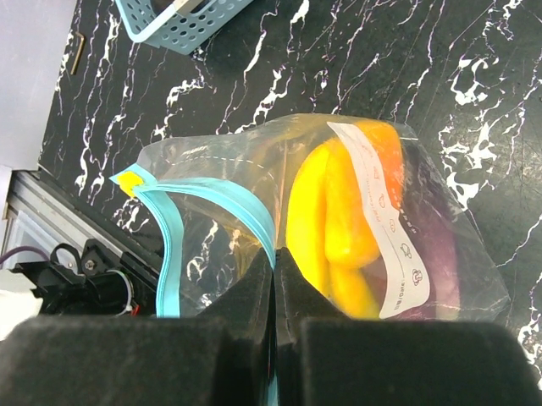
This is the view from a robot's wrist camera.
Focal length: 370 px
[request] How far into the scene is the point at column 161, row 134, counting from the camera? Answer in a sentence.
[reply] The camera is separated from the point at column 161, row 134 by 19.4 in.
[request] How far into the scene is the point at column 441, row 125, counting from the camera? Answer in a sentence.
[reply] The camera is separated from the point at column 441, row 125 by 13.0 in.
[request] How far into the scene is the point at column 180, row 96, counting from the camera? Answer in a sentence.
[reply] The camera is separated from the point at column 180, row 96 by 18.7 in.
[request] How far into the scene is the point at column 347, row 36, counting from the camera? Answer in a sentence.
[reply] The camera is separated from the point at column 347, row 36 by 14.5 in.
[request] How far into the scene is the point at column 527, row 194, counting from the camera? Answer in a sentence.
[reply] The camera is separated from the point at column 527, row 194 by 11.8 in.
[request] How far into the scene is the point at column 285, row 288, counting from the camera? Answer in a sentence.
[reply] The camera is separated from the point at column 285, row 288 by 3.9 in.
